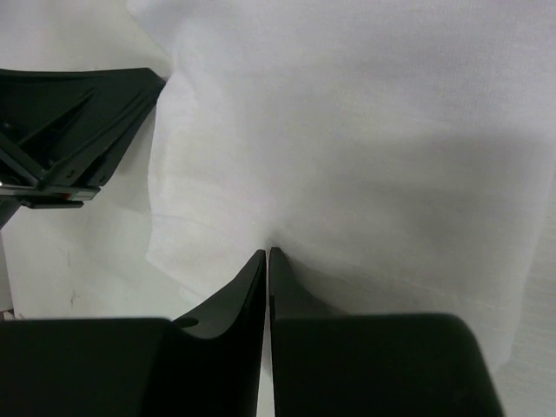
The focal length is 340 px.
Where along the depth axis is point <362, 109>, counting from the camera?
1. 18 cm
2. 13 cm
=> 2. 13 cm
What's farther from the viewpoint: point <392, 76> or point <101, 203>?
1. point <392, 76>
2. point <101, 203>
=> 2. point <101, 203>
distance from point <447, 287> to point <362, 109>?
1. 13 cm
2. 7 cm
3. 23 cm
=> 2. 7 cm
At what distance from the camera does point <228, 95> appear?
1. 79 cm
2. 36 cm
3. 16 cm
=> 3. 16 cm
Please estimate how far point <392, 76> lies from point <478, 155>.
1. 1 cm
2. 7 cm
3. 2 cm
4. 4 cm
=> 4. 4 cm
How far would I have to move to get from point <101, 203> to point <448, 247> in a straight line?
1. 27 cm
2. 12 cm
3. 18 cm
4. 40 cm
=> 1. 27 cm
